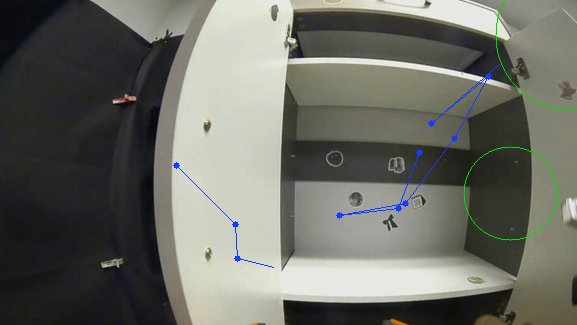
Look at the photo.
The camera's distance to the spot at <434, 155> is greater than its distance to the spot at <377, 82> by five inches.
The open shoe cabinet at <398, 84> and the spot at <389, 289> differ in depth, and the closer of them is the spot at <389, 289>.
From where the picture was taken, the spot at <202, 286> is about six inches away.
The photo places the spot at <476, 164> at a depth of twenty-one inches.
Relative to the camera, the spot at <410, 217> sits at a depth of twenty-three inches.
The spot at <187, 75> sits five inches from the camera.
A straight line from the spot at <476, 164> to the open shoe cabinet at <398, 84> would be thirteen inches long.
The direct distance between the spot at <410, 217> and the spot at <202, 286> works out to twenty-three inches.
